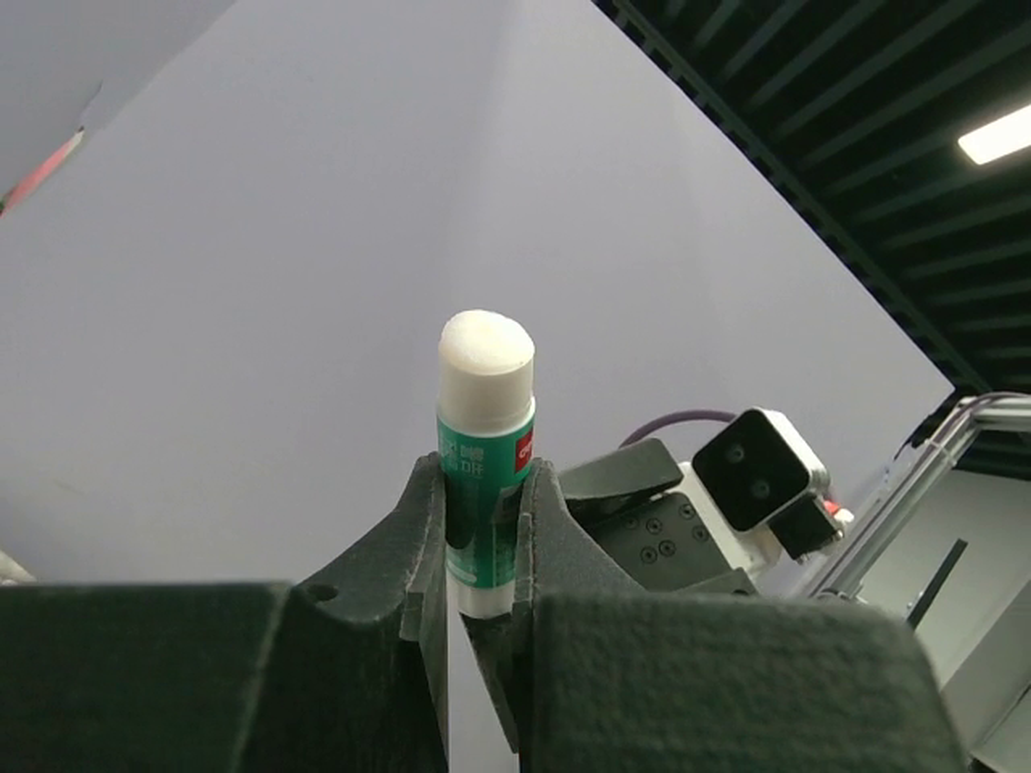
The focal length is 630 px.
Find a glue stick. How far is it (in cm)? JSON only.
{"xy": [485, 403], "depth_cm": 11.6}
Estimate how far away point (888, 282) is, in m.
2.64
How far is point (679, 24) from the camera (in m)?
2.38
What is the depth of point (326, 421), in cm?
75.9
